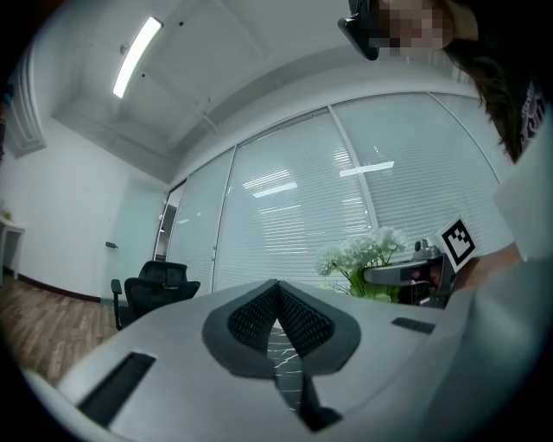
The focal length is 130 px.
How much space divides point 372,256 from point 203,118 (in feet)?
9.160

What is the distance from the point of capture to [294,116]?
1118mm

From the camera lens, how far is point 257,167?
112.7 cm

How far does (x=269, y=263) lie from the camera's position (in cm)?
77.9

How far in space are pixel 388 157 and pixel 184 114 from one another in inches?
125.56

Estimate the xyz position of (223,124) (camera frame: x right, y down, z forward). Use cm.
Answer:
(-100.9, -179.4, 203.0)

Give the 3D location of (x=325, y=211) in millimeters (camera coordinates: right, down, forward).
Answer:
(276, -46, 719)

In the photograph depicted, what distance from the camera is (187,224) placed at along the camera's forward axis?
1.390 m

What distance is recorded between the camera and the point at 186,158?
96.19 inches

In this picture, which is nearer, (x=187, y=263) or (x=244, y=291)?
(x=244, y=291)

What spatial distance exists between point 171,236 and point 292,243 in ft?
5.859

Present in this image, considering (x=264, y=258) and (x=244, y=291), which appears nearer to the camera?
(x=244, y=291)

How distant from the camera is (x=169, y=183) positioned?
7.913 feet

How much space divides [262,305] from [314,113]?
1.499 m

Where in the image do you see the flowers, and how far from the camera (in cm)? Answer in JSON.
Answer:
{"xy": [362, 255], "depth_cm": 16.9}

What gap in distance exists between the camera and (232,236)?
0.994m

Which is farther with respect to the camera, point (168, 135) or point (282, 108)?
point (168, 135)

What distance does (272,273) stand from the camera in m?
0.749
